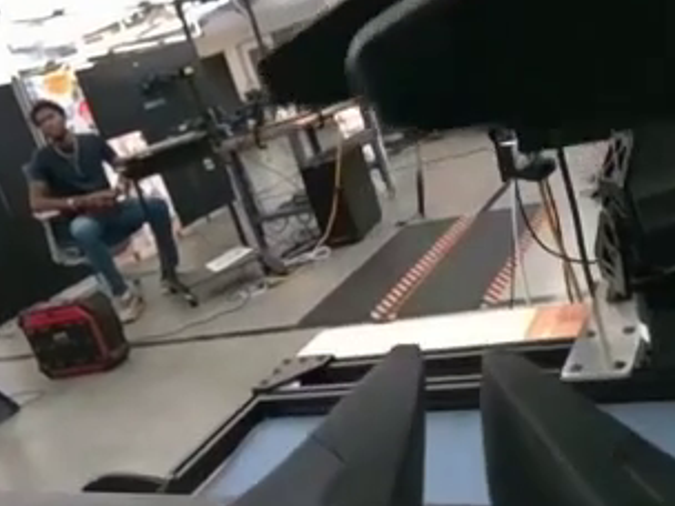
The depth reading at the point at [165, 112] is 4.36 m.
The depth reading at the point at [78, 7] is 4.60 m.
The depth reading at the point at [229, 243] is 4.74 m.
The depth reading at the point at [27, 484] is 2.74 m.
